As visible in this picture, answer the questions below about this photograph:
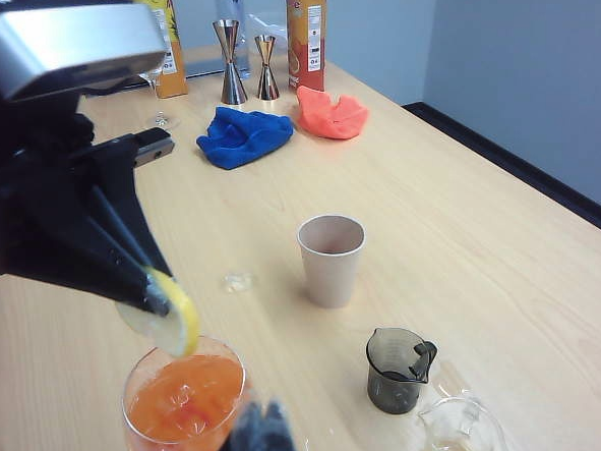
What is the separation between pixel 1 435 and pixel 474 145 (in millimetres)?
2466

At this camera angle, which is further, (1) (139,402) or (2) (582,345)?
(2) (582,345)

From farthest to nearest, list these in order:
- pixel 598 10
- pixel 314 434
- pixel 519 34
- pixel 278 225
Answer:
pixel 519 34 → pixel 598 10 → pixel 278 225 → pixel 314 434

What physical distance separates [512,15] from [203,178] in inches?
72.81

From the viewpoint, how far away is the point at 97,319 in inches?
21.47

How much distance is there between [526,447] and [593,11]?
6.003 ft

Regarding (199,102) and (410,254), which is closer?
(410,254)

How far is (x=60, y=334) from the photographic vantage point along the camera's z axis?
0.529m

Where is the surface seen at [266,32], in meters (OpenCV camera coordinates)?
(-0.082, -0.473, 1.143)

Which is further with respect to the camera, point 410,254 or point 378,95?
point 378,95

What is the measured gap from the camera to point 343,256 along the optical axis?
0.485m

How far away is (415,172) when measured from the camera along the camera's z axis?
0.787 meters

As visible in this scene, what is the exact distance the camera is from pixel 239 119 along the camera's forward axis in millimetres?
853

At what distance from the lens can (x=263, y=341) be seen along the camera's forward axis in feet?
1.679

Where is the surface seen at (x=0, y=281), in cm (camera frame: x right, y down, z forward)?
(-38.3, 7.2, 59.9)

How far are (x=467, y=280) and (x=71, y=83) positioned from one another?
0.515 meters

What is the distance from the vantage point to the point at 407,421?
434mm

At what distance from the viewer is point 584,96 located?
1.829 metres

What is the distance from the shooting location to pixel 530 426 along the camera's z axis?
427 millimetres

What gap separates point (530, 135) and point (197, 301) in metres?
2.046

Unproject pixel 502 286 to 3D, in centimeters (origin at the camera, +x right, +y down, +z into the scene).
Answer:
(25.0, 7.6, 57.0)

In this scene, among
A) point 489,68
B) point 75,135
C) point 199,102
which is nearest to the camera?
point 75,135

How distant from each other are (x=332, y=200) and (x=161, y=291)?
52.4 centimetres
